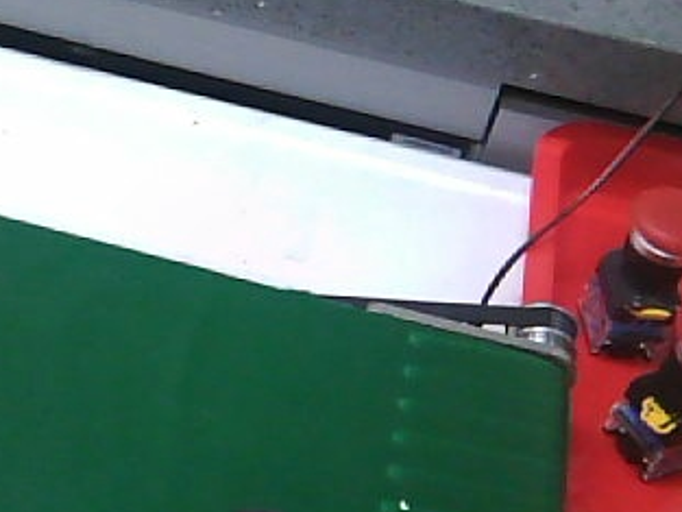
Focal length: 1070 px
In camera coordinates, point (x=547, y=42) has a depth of 53 centimeters.
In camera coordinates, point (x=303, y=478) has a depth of 35 centimeters.
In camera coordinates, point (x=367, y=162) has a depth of 58 centimeters.
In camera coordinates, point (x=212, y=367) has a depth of 37 centimeters.
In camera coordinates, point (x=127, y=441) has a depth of 34 centimeters.
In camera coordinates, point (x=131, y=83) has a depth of 59 centimeters.
